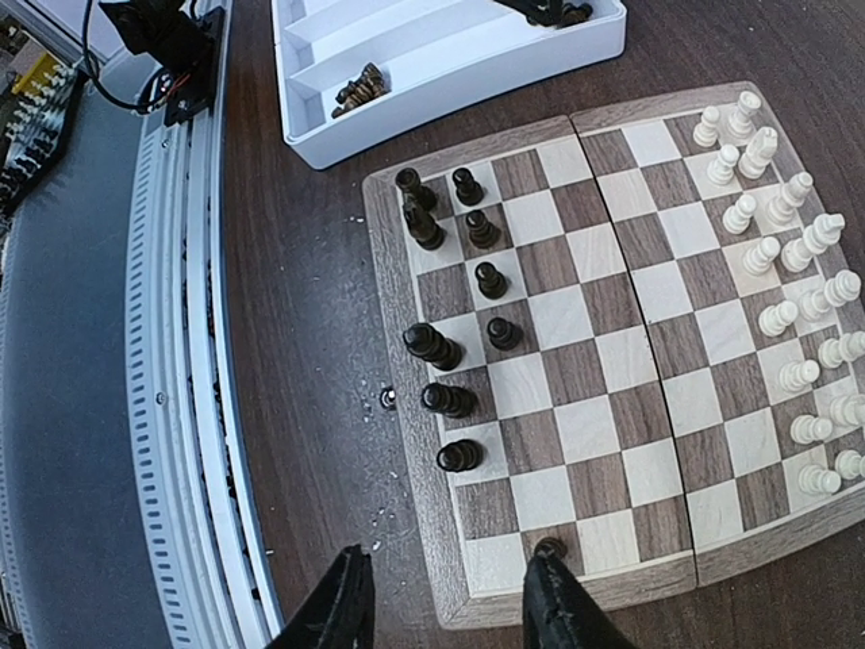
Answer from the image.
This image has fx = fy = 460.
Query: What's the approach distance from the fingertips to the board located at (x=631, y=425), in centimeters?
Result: I'd say 11.5 centimeters.
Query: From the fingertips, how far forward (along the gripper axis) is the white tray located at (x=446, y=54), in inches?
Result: 13.0 inches or so.
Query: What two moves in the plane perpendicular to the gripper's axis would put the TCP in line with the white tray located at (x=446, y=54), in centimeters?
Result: Move the gripper 0.3 centimeters to the right and 15.3 centimeters up.
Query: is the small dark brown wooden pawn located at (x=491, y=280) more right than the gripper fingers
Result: Yep
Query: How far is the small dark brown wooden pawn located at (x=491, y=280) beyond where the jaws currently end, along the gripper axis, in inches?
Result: 6.3 inches in the pointing direction.
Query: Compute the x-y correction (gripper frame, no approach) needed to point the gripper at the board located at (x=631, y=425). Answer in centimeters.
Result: To line the gripper up with the board located at (x=631, y=425) in its own frame, it should move 9.6 centimeters to the right and 4.9 centimeters down.
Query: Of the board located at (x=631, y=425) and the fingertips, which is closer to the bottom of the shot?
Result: The fingertips are closer to the bottom edge than the board located at (x=631, y=425).
